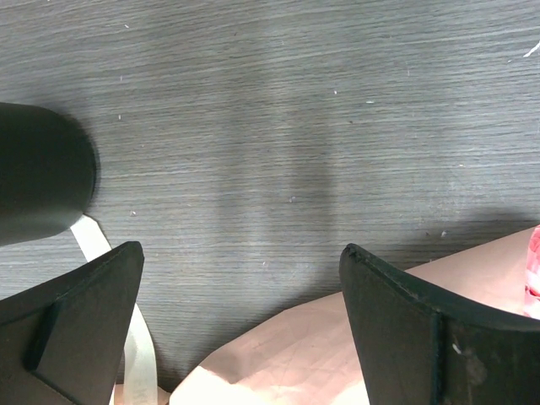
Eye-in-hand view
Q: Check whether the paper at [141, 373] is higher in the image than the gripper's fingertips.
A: No
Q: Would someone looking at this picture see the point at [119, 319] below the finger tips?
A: Yes
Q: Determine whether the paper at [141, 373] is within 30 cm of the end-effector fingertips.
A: Yes
